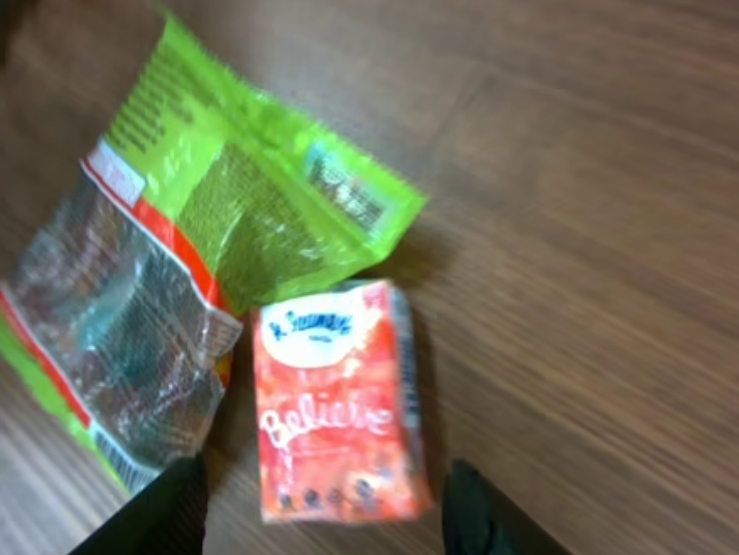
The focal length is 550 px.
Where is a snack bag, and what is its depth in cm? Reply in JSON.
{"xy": [334, 355], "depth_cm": 17.7}
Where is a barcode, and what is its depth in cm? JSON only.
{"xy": [124, 468], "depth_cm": 19.8}
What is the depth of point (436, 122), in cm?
22.0
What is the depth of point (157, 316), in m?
0.198
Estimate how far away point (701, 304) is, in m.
0.177
